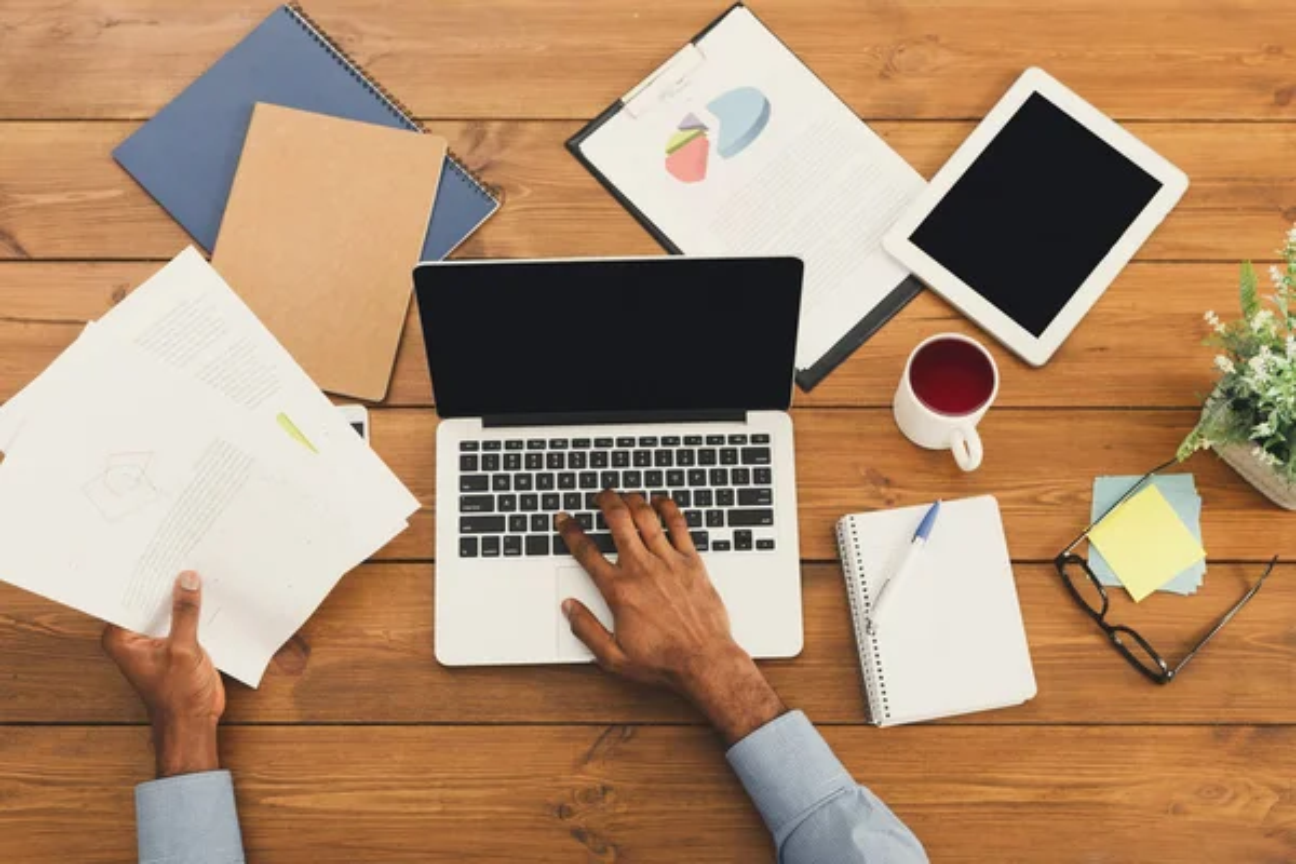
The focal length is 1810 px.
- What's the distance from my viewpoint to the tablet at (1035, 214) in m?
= 1.65
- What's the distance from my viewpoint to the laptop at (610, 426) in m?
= 1.61
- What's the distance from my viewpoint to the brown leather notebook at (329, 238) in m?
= 1.66
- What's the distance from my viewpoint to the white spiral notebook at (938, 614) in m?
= 1.57
